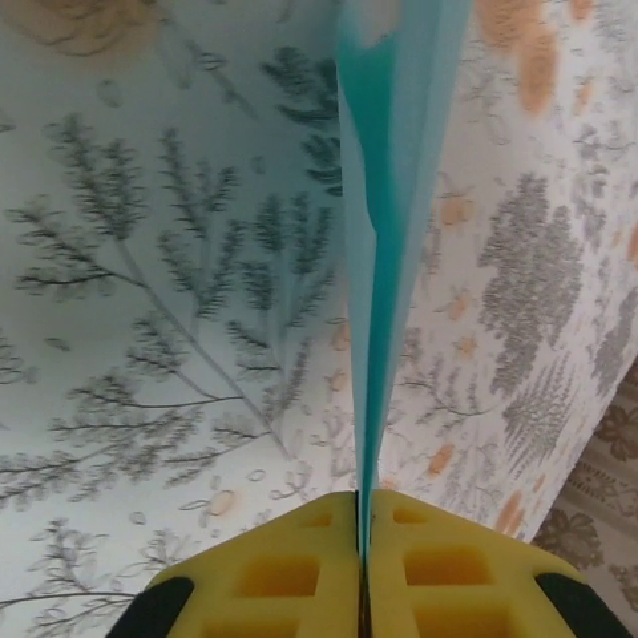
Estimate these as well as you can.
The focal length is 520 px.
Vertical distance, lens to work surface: 10.7 centimetres.
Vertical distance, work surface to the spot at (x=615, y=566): 6.9 centimetres.
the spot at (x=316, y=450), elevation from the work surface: 0.0 centimetres.
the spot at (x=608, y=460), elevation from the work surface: 1.5 centimetres.
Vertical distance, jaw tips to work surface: 6.4 centimetres.
